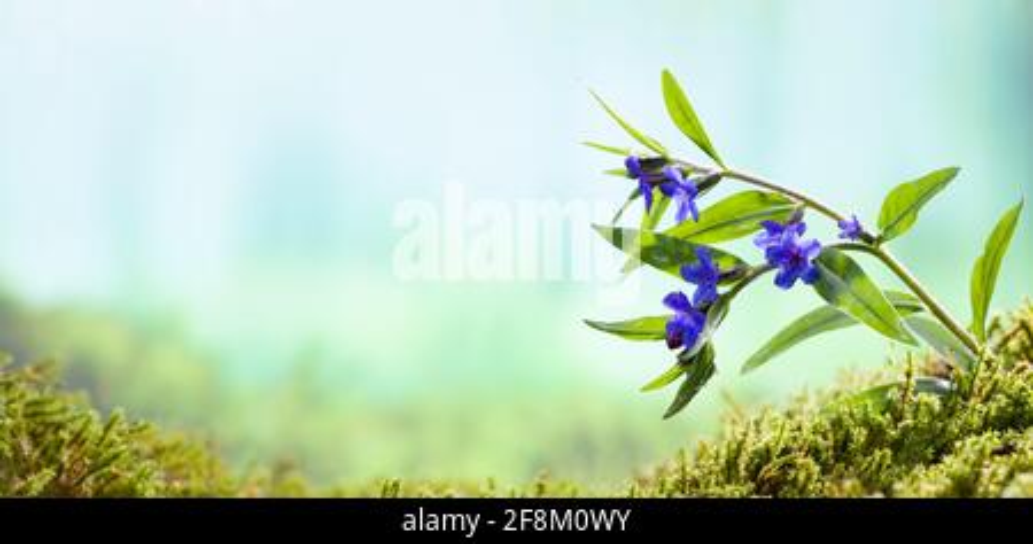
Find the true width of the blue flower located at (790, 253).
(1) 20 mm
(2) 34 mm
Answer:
1
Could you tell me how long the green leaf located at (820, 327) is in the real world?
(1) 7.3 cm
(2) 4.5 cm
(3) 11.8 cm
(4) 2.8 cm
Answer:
1
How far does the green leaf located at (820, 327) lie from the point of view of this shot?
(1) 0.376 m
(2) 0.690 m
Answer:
2
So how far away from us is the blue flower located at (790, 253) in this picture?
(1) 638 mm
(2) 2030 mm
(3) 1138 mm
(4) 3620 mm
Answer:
1
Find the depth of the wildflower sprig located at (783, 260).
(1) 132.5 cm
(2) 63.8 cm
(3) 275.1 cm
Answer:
2
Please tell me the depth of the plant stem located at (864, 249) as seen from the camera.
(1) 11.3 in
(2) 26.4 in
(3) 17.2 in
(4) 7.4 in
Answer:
2
